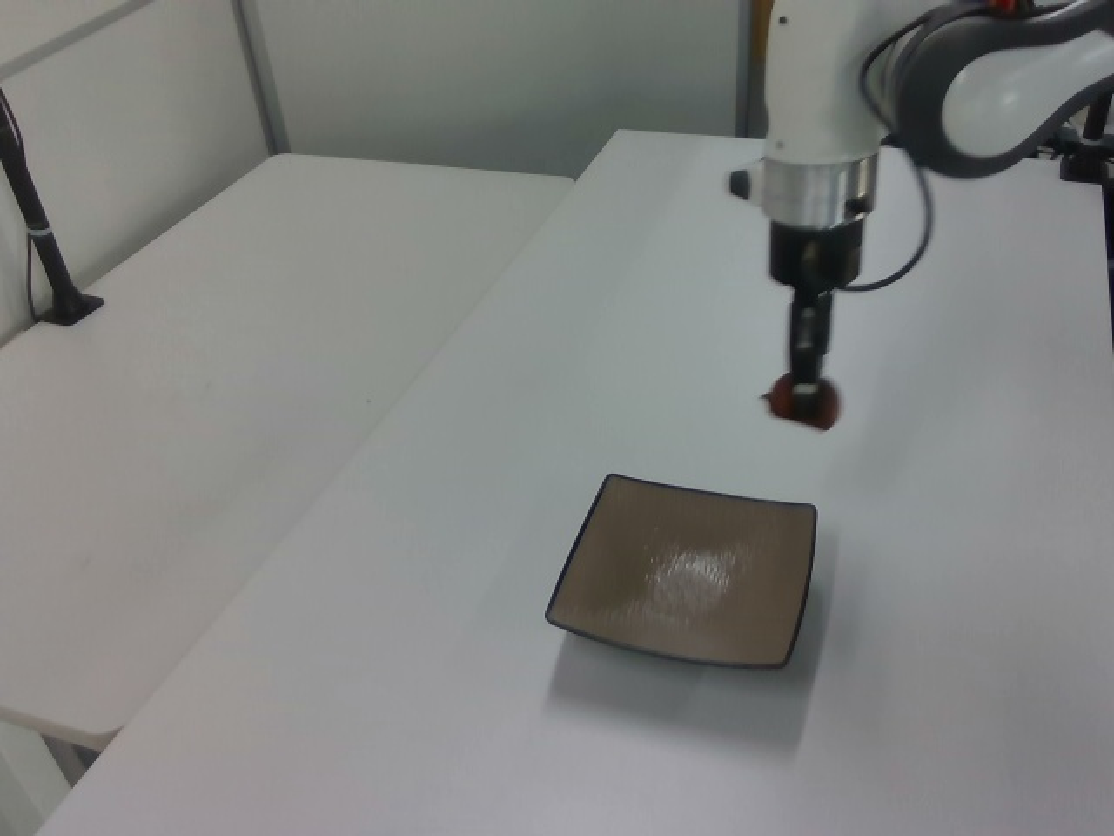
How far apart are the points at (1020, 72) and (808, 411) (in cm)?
33.4
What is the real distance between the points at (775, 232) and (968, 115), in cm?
19.4
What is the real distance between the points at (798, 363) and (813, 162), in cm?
16.2
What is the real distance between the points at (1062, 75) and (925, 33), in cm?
10.2
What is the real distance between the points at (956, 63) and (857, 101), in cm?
9.9
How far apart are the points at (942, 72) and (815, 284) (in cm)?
20.2
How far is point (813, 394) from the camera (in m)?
0.91
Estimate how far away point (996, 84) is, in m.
0.68
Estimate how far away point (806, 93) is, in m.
0.78
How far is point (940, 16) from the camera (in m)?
0.76
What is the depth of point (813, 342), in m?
0.85
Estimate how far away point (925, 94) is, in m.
0.70
